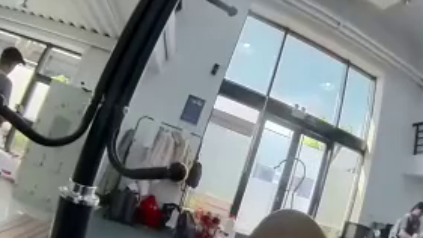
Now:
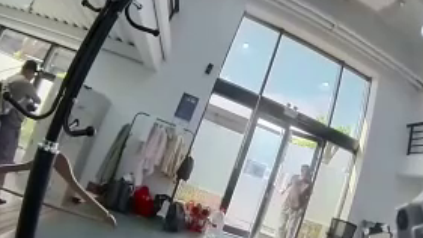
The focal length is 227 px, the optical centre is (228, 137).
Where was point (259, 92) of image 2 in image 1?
[266, 93]
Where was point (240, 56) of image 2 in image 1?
[245, 56]
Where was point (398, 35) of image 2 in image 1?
[403, 33]
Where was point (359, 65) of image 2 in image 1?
[364, 64]
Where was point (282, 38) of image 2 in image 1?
[287, 37]
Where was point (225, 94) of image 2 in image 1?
[231, 95]
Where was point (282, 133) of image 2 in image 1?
[290, 135]
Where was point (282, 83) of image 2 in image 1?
[288, 83]
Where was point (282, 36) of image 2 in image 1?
[287, 35]
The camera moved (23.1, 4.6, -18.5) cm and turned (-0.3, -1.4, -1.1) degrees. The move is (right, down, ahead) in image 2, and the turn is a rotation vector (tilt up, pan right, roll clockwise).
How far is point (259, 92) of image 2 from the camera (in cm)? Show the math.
Same point in image 1: (266, 93)
Lens distortion: small
With the camera's turn undone = (266, 93) rotated by (0.3, 1.4, 1.1) degrees = (273, 92)
Parallax in x = 273 − 259 = 14 px
Pixels from centre = 273 − 228 = 45 px
Depth = (focal length × move right − pixels from centre × move ahead) ÷ parallax = (227 × 23.1 − 45 × (-18.5)) ÷ 14 = (5243.7 − (-832.5)) ÷ 14 = 6076.2 ÷ 14 = 434.0 cm
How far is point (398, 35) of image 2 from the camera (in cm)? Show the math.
Same point in image 1: (403, 33)
Lens distortion: too large to triangulate
Depth by eye ≈ 449.4 cm
